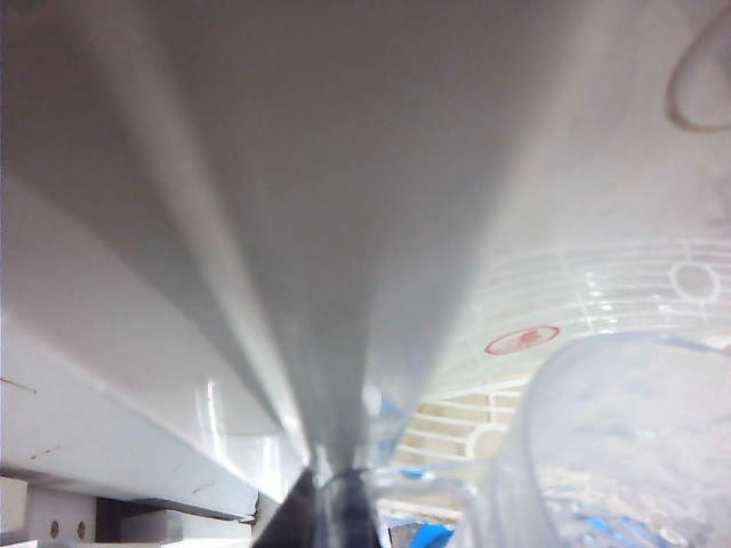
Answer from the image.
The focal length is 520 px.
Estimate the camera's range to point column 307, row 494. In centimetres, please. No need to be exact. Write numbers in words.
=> Eight centimetres.
